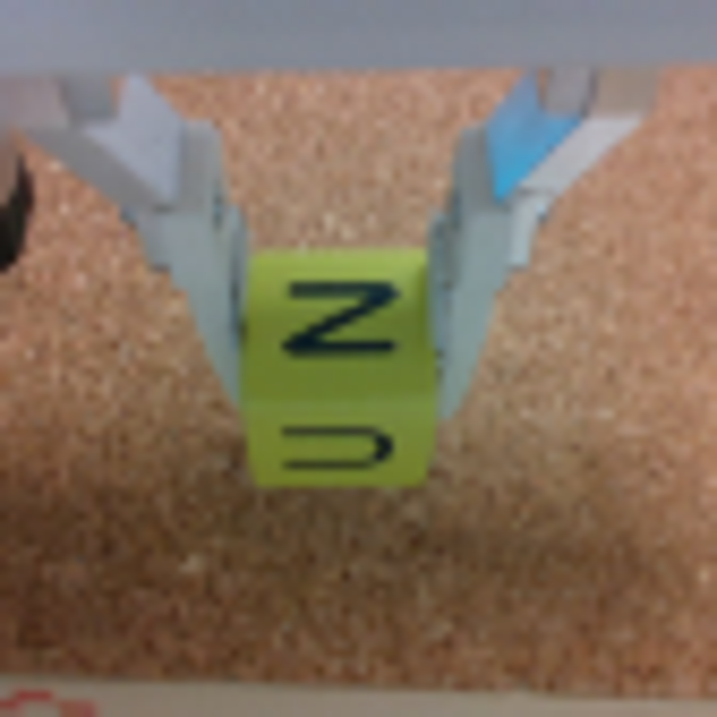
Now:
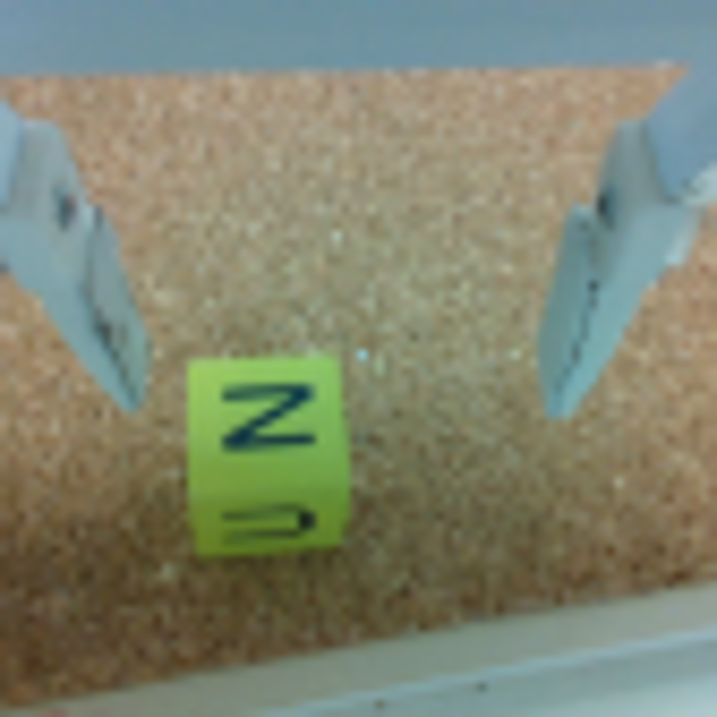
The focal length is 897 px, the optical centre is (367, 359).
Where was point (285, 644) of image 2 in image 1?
[306, 669]
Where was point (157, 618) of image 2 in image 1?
[175, 611]
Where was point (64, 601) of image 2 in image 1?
[78, 571]
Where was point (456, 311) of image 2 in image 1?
[548, 354]
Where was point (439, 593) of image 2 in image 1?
[485, 650]
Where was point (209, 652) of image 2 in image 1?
[223, 660]
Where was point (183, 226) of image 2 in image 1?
[278, 214]
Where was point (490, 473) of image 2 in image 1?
[560, 531]
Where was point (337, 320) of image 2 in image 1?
hidden
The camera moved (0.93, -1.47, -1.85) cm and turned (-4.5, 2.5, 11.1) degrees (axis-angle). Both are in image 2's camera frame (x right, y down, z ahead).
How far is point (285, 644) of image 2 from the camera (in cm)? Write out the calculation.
In image 1: (306, 669)
Lens distortion: small
Without the rotation = (306, 669) rotated by (4.5, -2.5, -11.1) degrees = (322, 603)
Shift in y = 603 - 644 = -41 px
Pixels from centre = 603 - 359 = 244 px
Depth = (focal length * move down - pixels from centre * move ahead) / shift = (897 * (-1.47) - 244 * (-1.85)) / (-41) = (-1318.59 - (-451.4)) / (-41) = -867.19 / (-41) = 21.2 cm
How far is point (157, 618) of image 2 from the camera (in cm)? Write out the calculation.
In image 1: (175, 611)
Lens distortion: small
Without the rotation = (175, 611) rotated by (4.5, -2.5, -11.1) degrees = (183, 574)
Shift in y = 574 - 618 = -44 px
Pixels from centre = 574 - 359 = 215 px
Depth = (focal length * move down - pixels from centre * move ahead) / shift = (897 * (-1.47) - 215 * (-1.85)) / (-44) = (-1318.59 - (-397.75)) / (-44) = -920.84 / (-44) = 20.9 cm
